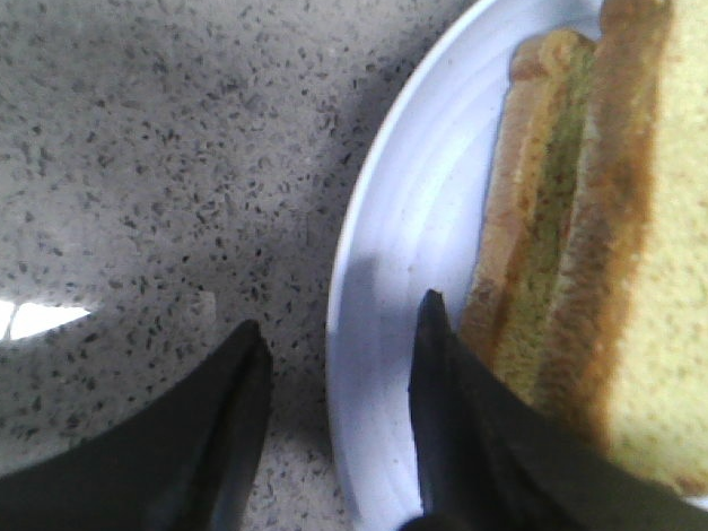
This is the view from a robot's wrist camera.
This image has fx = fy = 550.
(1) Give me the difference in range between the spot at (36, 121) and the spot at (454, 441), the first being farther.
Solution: The additional distance from the camera to the spot at (36, 121), beyond the spot at (454, 441), is 4 centimetres.
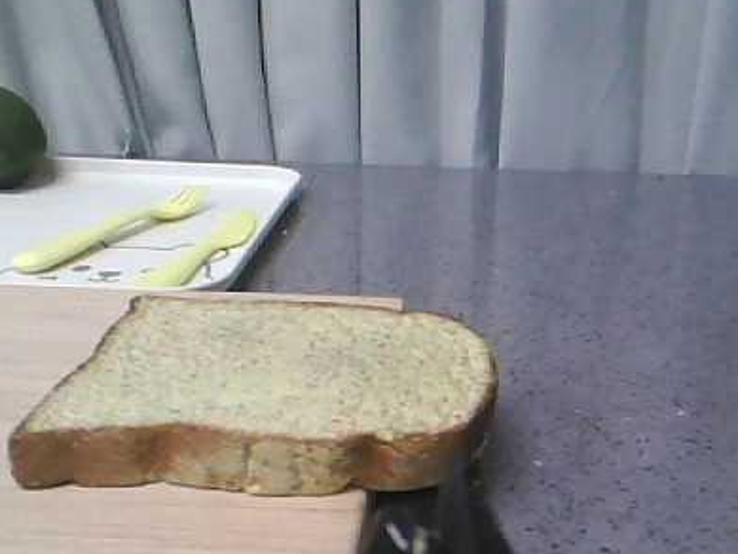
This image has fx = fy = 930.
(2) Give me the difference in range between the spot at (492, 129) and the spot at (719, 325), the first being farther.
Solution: The additional distance from the camera to the spot at (492, 129), beyond the spot at (719, 325), is 33 centimetres.
